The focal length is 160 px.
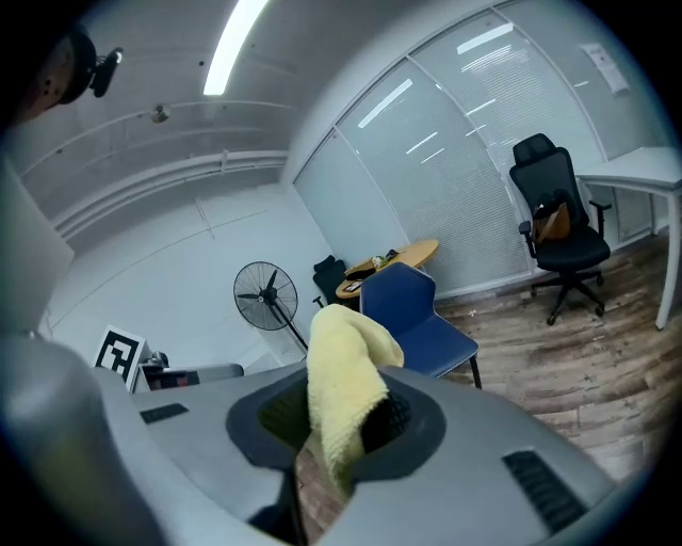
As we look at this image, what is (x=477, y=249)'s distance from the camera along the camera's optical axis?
1200 mm

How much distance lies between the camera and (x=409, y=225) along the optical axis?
151.5 centimetres

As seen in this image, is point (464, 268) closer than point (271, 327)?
Yes

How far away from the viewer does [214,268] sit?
5.035ft

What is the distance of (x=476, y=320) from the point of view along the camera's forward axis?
3.519 ft

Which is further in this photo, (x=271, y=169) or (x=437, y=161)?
(x=271, y=169)

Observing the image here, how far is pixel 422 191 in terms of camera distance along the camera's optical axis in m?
1.28

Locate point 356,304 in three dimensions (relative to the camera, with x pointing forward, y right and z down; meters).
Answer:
(1.761, 0.166, 0.302)

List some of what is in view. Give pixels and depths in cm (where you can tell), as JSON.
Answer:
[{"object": "blue chair", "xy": [421, 320], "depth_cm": 85.8}, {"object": "yellow cloth", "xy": [338, 388]}]

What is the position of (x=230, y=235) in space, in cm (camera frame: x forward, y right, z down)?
(169.9, -134.7, -51.3)

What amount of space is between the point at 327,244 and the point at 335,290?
701mm

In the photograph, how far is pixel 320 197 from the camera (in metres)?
2.03

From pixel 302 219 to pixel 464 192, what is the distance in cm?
205.5

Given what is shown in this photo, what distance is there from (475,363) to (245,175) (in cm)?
306.8

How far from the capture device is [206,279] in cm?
145.9

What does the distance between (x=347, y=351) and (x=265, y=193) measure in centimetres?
259.0

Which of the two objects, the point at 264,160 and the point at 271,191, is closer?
the point at 264,160

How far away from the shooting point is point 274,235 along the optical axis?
2.04 m
